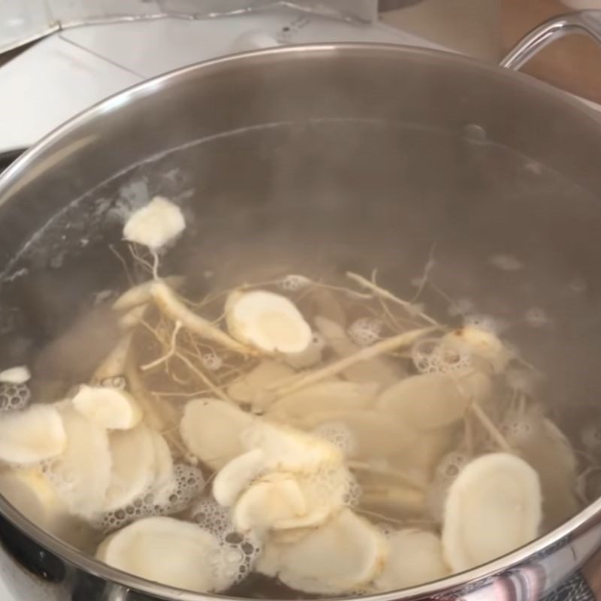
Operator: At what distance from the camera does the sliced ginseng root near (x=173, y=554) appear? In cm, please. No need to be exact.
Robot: About 49cm.
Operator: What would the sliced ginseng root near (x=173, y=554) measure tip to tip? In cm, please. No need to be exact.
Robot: About 5cm.
